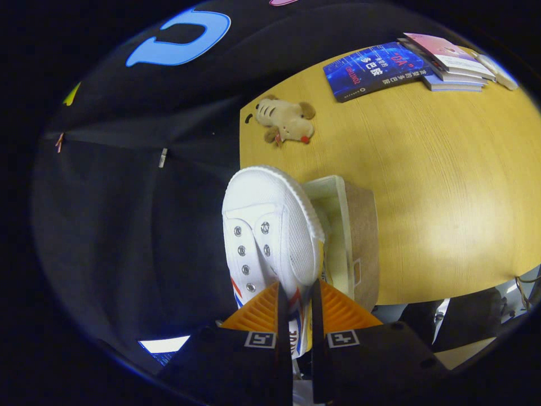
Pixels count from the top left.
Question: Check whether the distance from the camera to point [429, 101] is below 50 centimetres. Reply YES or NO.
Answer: YES

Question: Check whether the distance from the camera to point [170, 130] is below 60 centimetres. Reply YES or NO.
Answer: NO

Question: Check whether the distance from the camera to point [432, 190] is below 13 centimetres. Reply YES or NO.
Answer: NO

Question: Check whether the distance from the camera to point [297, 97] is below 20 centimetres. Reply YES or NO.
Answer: NO

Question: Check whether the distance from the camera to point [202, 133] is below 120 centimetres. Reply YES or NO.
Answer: YES

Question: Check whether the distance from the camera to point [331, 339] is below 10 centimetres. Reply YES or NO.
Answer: YES

